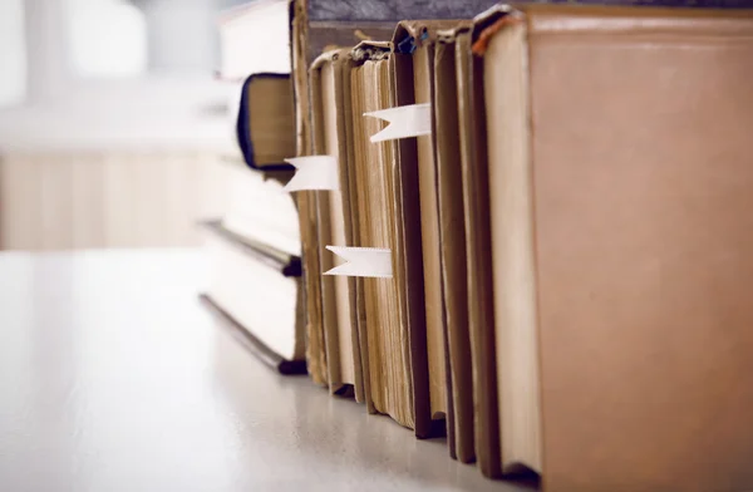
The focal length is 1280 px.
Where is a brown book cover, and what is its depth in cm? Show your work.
Location: (478, 247)
Opposite edges: (467, 25), (493, 477)
Size in the image = √((493 - 467)² + (477 - 25)²) = 453 px
Real size ≈ 19.6 cm
Depth = focal length × real size / size in the image = 1280 × 19.6 / 453 = 55.4 cm
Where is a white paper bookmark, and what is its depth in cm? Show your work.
Location: (363, 261)
Opposite edges: (326, 247), (390, 264)
Size in the image = √((390 - 326)² + (264 - 247)²) = 66 px
Real size ≈ 3.3 cm
Depth = focal length × real size / size in the image = 1280 × 3.3 / 66 = 64.0 cm
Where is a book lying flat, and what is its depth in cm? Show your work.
Location: (257, 294)
Opposite edges: (215, 221), (300, 367)
Size in the image = √((300 - 215)² + (367 - 221)²) = 169 px
Real size ≈ 10.5 cm
Depth = focal length × real size / size in the image = 1280 × 10.5 / 169 = 79.5 cm
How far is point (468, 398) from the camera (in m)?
0.573
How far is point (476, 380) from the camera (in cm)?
56.1
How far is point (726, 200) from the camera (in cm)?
54.1
